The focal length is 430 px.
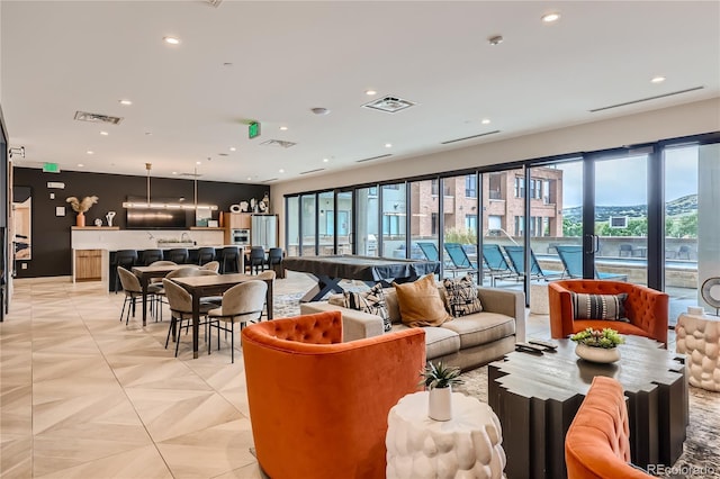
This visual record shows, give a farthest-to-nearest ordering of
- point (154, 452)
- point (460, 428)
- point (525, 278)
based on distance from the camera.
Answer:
point (525, 278)
point (154, 452)
point (460, 428)

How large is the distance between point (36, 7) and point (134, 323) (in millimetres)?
4344

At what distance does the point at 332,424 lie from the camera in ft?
6.57

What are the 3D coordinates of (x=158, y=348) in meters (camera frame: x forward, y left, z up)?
(4.90, 2.33, -1.25)

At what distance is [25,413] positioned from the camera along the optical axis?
3.16 meters

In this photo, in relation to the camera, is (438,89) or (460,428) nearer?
(460,428)

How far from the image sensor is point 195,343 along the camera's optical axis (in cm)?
456

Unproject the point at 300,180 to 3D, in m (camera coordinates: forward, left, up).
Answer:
(12.90, 1.79, 1.79)

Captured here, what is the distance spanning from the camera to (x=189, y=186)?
43.4 feet

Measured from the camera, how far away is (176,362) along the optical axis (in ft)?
14.4

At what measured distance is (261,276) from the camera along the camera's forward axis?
5641 mm

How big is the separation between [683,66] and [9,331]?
8.49 meters

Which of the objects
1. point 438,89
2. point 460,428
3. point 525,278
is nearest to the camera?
point 460,428

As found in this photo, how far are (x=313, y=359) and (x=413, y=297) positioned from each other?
7.05ft

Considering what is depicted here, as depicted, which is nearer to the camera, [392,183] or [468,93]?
[468,93]

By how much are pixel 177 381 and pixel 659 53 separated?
533 cm

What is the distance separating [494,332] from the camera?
4.07 metres

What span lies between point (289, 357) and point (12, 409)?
268cm

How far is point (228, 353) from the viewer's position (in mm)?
4730

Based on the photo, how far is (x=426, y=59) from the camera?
13.3 ft

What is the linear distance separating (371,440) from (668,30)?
3.92 metres

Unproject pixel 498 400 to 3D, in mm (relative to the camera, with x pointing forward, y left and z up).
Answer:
(2457, -803, -933)

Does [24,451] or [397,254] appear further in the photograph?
[397,254]
